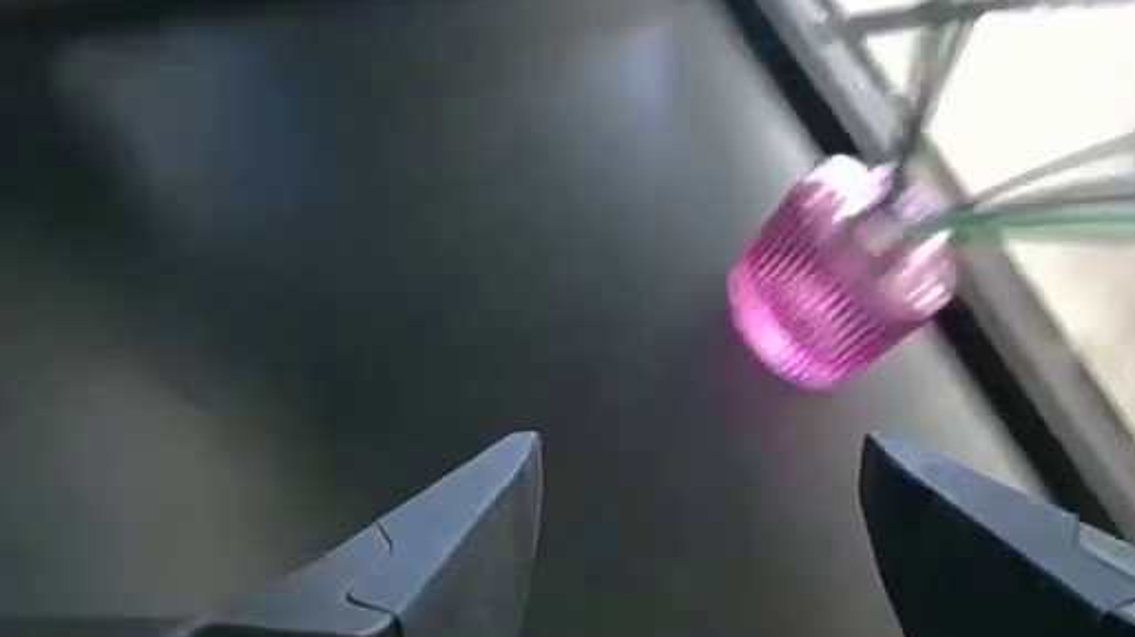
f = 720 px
How broad is the small purple vase? A rough figure will do. Answer in a sentence.
The span of the small purple vase from edge to edge is 86 mm.
The small purple vase is how far from the camera? A rough figure will do. Answer in a sentence.
By my estimate, the small purple vase is 243 mm from the camera.
